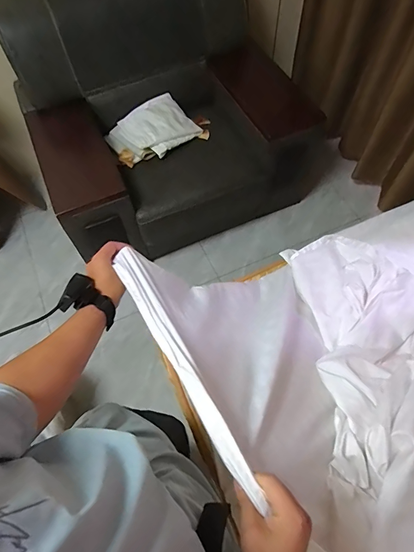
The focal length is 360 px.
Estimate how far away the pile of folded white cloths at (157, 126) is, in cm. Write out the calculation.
Opposite edges: (118, 159), (200, 125)
True span ~ 37.8 cm
Span in pixels = sqrt((200 - 118)**2 + (159 - 125)**2) = 89 px
Depth = focal length * true span / span in pixels = 360 * 37.8 / 89 = 152.9 cm
